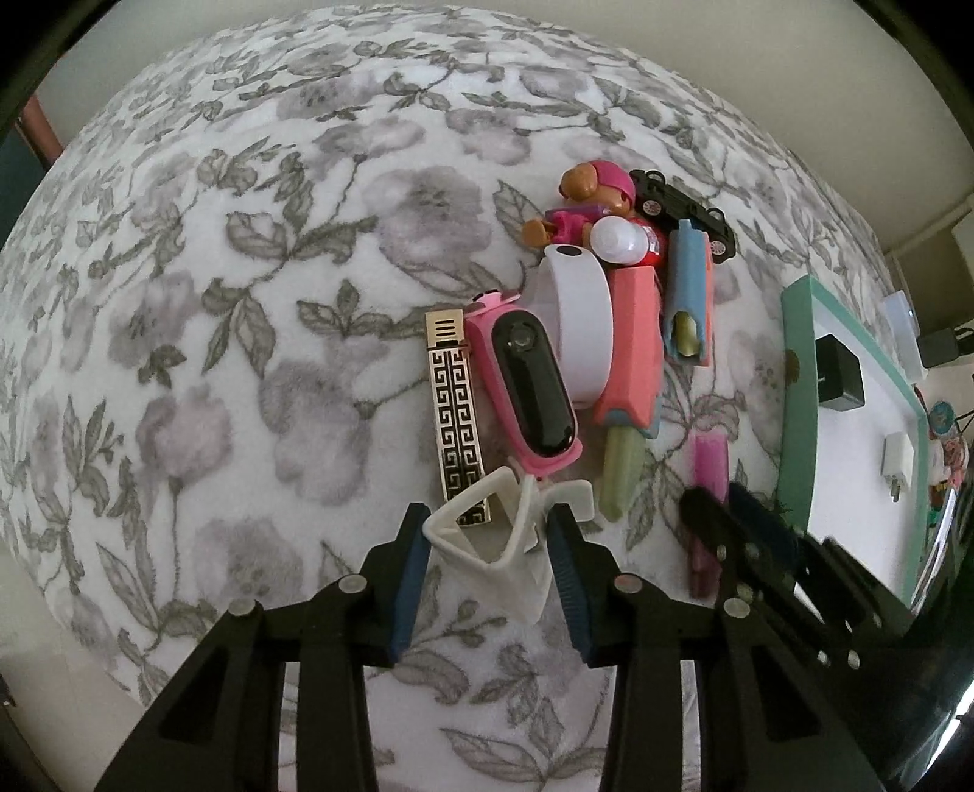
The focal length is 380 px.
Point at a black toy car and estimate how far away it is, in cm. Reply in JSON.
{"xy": [676, 201], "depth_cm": 16.4}
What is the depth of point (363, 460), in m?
0.142
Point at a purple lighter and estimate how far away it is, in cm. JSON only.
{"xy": [711, 463], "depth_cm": 15.1}
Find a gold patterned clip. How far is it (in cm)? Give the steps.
Position in the image: (454, 415)
Opposite edges: (434, 406), (473, 402)
Apparent size = sqrt((473 - 434)^2 + (406 - 402)^2) = 39 px
True size: about 1.4 cm
Distance from the camera = focal length * true size / apparent size = 380 * 1.4 / 39 = 13.6 cm
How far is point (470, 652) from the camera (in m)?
0.133
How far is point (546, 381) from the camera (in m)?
0.108
